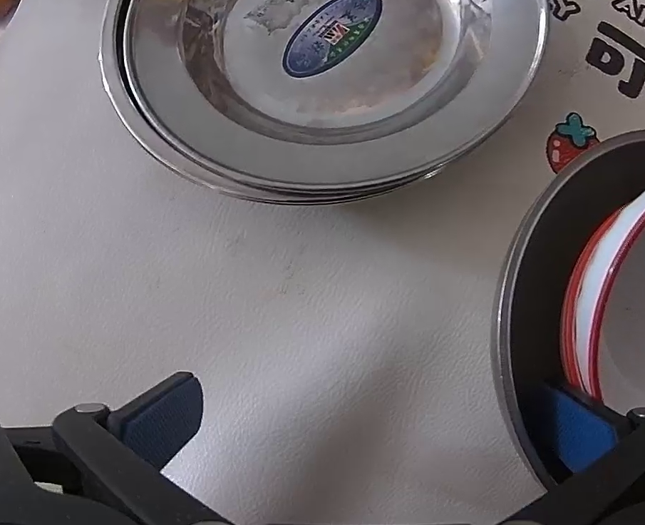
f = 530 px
Query: What depth would a depth sensor at the camera report for point column 271, row 455?
Result: about 17.5 centimetres
Query: What depth would a depth sensor at the camera report for point column 221, row 38?
Result: about 19.9 centimetres
Query: What depth would a depth sensor at the camera report for point column 286, row 481?
Result: about 17.2 centimetres
Query: What depth would a depth sensor at the camera report for point column 190, row 39?
Result: about 19.2 centimetres
Query: What depth would a depth sensor at the camera report for point column 226, row 210?
Result: about 19.4 centimetres
Query: What depth would a depth sensor at the camera report for point column 11, row 163?
Result: about 20.7 centimetres
Query: What's the camera depth reading for point column 245, row 488?
Result: about 17.3 centimetres
Query: Estimate how far point column 11, row 163 lies from point column 221, row 38 in the physical scene.
Result: about 11.0 centimetres
